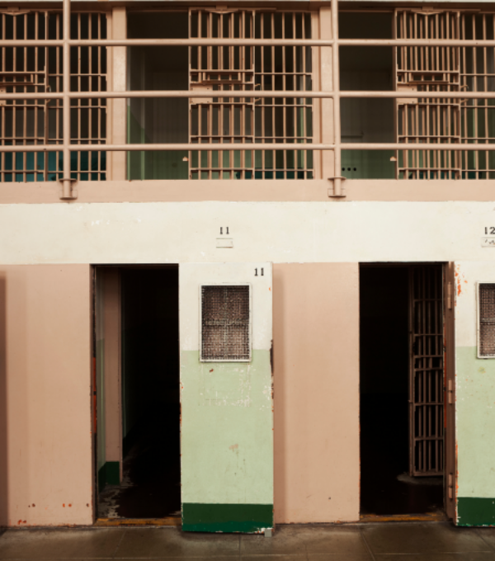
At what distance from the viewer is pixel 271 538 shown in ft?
12.6

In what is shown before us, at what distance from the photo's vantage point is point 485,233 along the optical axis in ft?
13.5

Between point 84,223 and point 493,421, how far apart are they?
4.45 metres

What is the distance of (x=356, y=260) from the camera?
4117 millimetres

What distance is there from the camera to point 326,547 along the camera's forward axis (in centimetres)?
368

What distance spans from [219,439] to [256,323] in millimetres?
1154

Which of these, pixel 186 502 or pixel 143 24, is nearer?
pixel 186 502

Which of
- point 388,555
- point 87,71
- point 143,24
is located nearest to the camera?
point 388,555

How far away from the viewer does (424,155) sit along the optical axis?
4777mm

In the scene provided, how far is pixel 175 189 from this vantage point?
13.6 ft

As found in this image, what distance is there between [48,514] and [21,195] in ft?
10.4

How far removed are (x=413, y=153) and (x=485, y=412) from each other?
9.50 feet

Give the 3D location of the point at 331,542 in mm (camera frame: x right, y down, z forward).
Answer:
(763, 2388, 3748)

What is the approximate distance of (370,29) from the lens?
638cm

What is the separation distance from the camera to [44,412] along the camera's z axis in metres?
4.06

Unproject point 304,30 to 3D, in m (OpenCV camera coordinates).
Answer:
(0.69, -2.99, 4.91)

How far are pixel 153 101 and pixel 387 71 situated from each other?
4.64m

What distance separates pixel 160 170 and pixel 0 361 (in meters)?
4.96

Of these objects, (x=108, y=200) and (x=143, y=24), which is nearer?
(x=108, y=200)

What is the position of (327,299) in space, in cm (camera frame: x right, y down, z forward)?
(80, 19, 411)

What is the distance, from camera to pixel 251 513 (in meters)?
3.89

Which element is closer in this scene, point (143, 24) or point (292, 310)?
point (292, 310)

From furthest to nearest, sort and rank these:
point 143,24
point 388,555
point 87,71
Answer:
1. point 87,71
2. point 143,24
3. point 388,555
